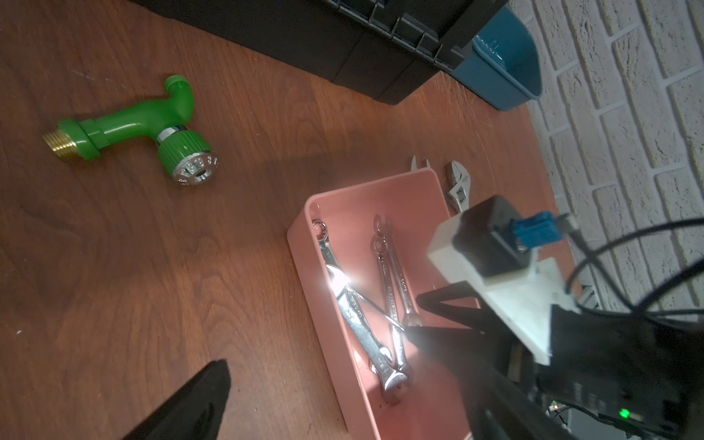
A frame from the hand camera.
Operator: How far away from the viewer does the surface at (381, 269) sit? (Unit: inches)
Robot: The camera is 12.0 in from the surface at (381, 269).
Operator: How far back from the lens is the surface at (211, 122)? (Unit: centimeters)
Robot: It's about 23.9 cm away.
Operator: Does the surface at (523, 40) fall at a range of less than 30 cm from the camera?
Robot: No.
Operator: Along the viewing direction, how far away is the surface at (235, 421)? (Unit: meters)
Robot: Estimated at 0.208 m.
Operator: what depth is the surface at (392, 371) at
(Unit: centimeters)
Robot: 27.6 cm.
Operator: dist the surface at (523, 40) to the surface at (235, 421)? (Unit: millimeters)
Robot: It's about 769 mm.
